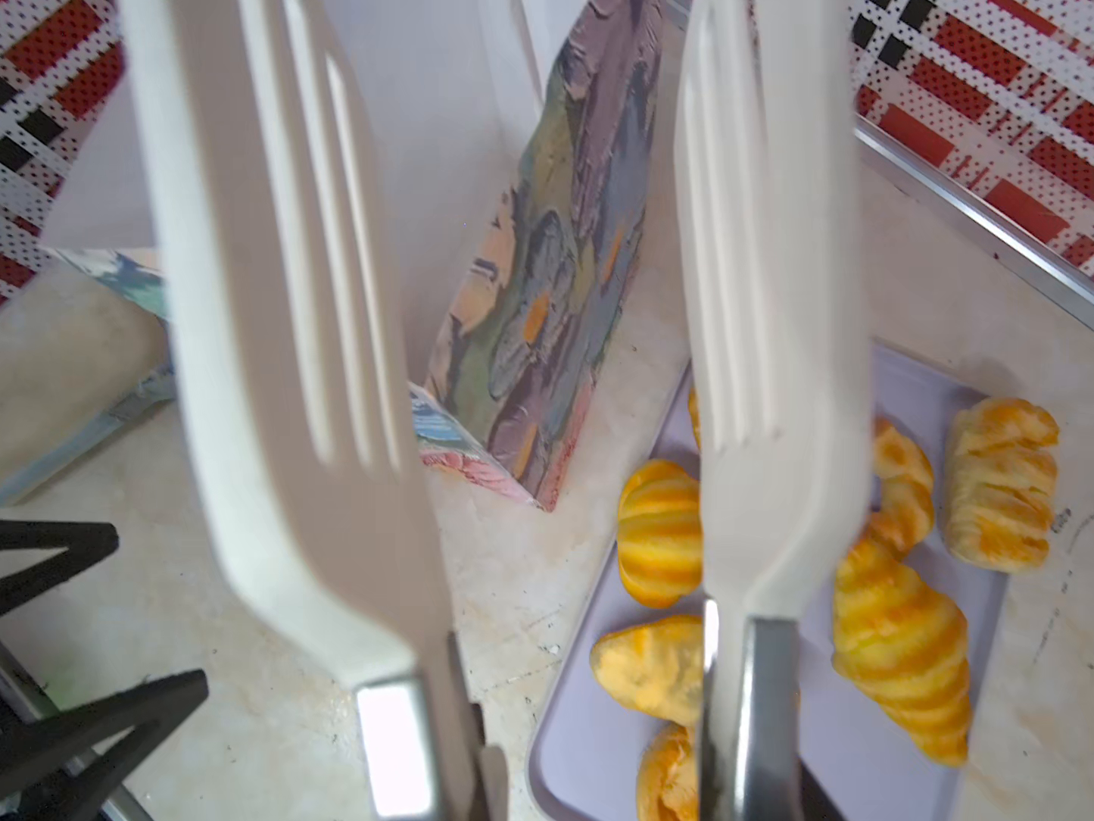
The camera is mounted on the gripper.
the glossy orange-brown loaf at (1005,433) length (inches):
4.3
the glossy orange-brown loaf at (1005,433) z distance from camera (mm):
345
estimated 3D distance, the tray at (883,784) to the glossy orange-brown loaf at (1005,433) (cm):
23.5
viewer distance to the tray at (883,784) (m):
0.340
